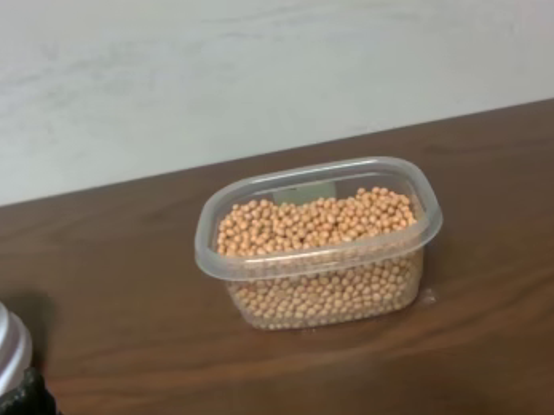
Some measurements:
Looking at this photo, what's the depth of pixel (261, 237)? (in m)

0.361 m

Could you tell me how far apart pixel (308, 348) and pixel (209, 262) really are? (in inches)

3.4 in

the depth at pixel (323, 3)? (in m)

0.546 m

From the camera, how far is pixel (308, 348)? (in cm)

33.6 cm

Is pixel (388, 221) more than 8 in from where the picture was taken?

Yep

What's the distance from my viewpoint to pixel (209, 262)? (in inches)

12.7 in

